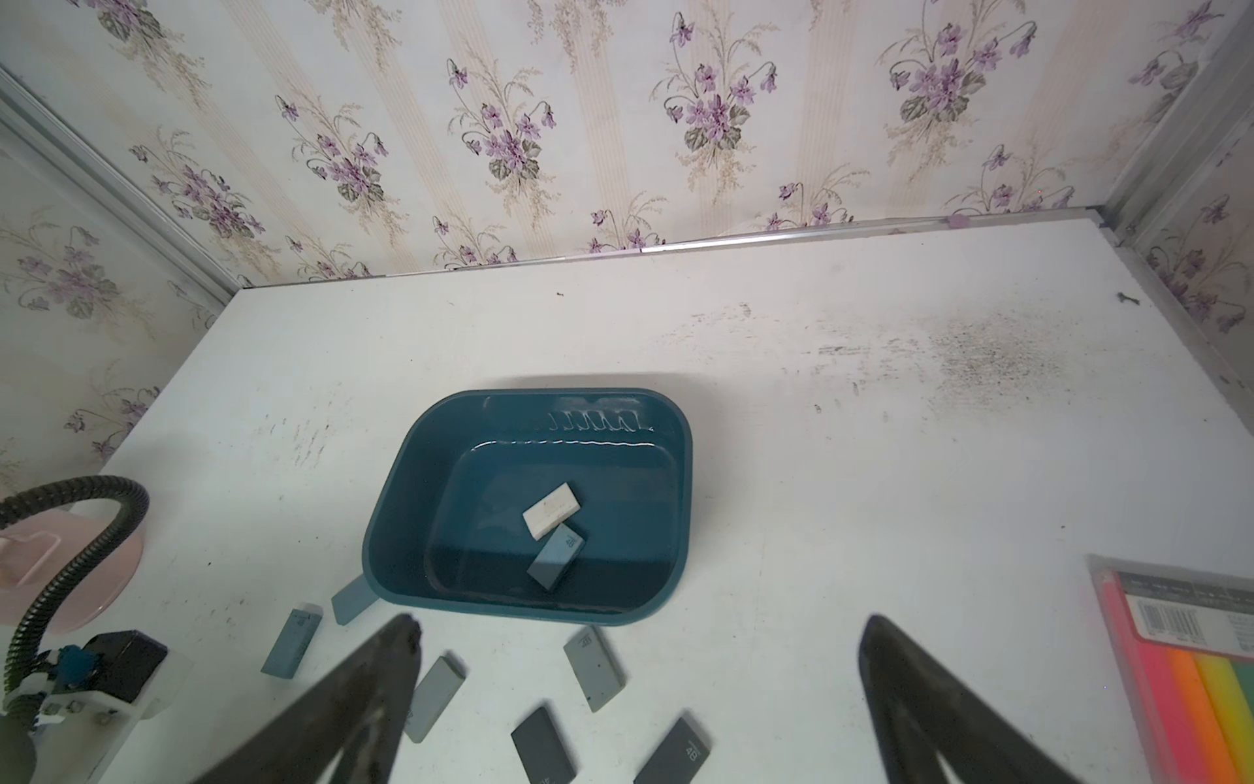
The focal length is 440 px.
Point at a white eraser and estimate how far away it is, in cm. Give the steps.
Location: (559, 504)
Edge pixels: (528, 527), (573, 495)
Apparent span = sqrt((573 - 528)^2 + (527 - 495)^2) = 55 px
Physical span ≈ 4.5 cm
Depth = focal length * physical span / apparent span = 440 * 4.5 / 55 = 36.0 cm
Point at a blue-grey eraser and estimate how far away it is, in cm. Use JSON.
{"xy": [285, 657], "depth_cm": 35.2}
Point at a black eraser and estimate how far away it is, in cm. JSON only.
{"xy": [533, 744], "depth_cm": 29.1}
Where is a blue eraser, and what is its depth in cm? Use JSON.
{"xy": [563, 545], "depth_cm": 35.7}
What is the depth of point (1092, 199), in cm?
49.6
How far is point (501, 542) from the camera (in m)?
0.378
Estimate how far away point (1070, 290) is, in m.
0.420
